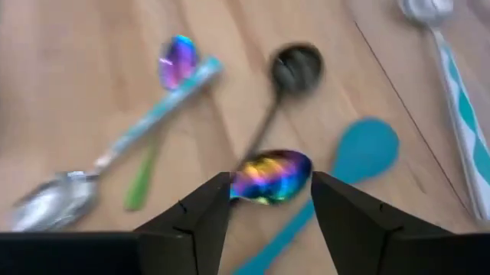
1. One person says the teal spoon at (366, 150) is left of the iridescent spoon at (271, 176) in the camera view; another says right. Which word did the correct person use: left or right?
right
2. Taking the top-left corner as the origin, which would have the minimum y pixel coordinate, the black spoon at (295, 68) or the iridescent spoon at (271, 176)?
the black spoon
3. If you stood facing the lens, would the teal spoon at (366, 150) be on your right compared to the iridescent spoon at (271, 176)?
no
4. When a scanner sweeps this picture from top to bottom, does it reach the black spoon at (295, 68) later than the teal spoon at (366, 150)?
no
